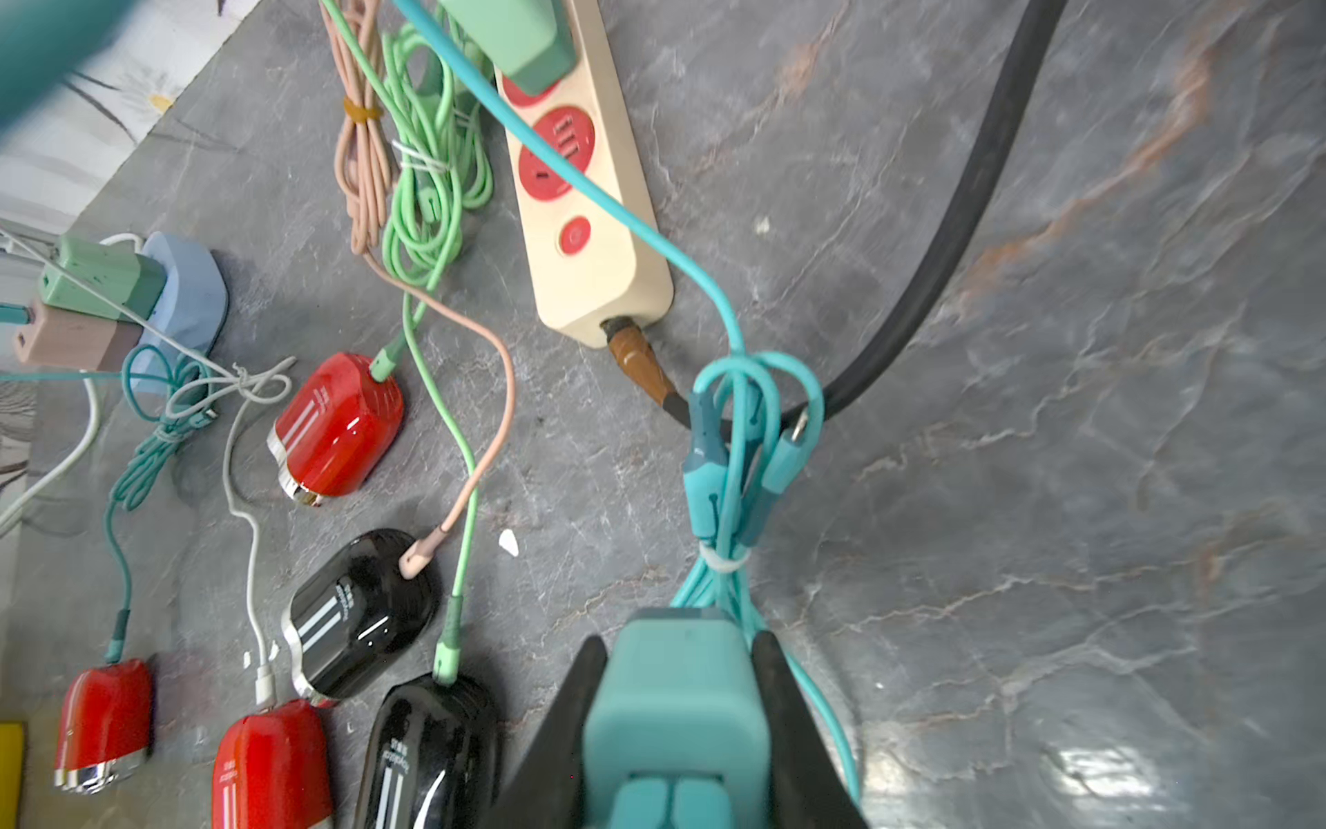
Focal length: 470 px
the red shaver at <333, 433> longest dimension	2.9 inches
width (the red shaver at <333, 433>)	2.0 inches
the green charger at <121, 271>/the red shaver at <333, 433> closer to camera	The red shaver
